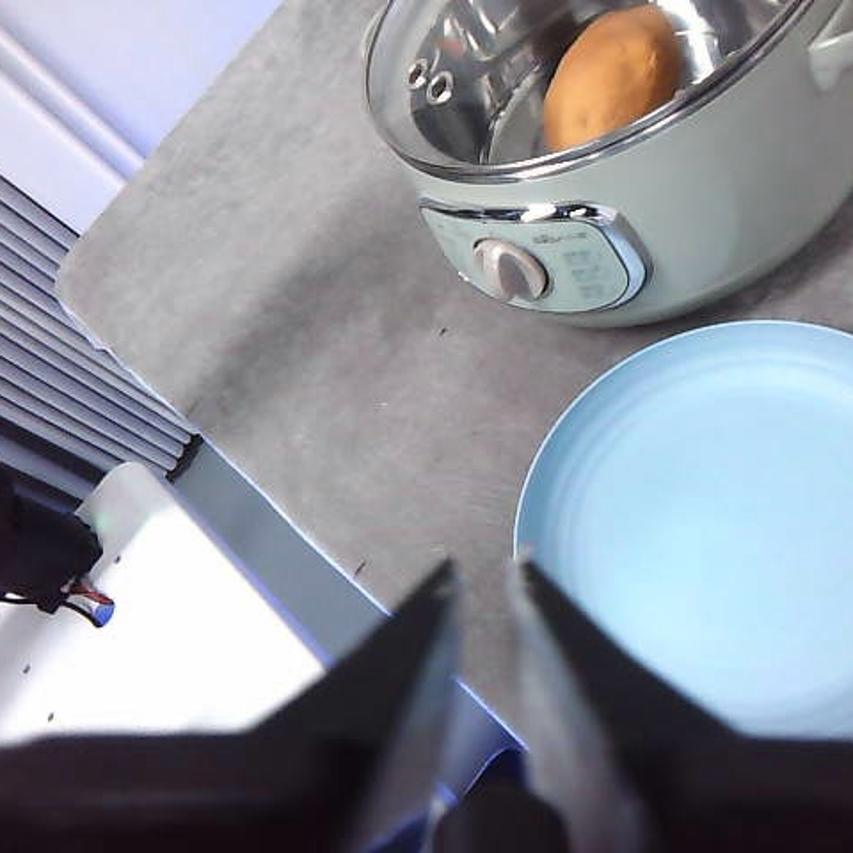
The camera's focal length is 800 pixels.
When the potato is pulled away from the lid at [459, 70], which side of the potato goes last, left or right? left
Pushing it toward the image centre, which direction does the potato go: left or right? left
